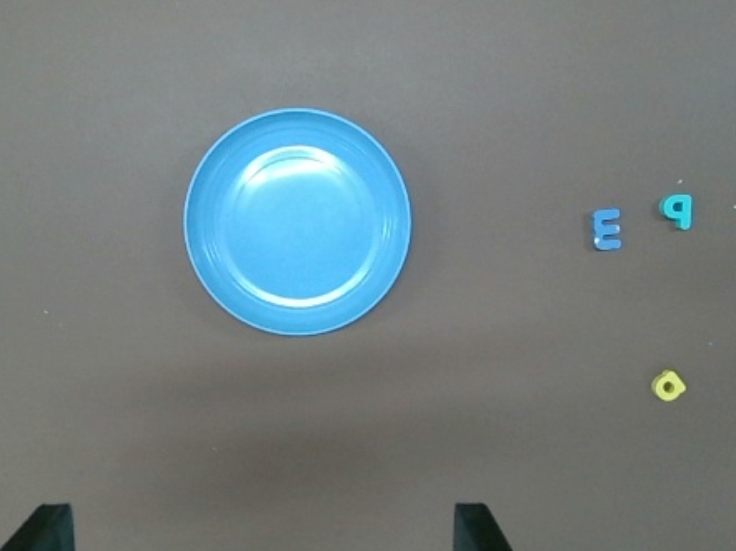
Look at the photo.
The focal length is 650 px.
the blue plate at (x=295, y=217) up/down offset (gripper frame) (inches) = 3.1 up
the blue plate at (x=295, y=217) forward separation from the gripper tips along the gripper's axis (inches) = 16.6
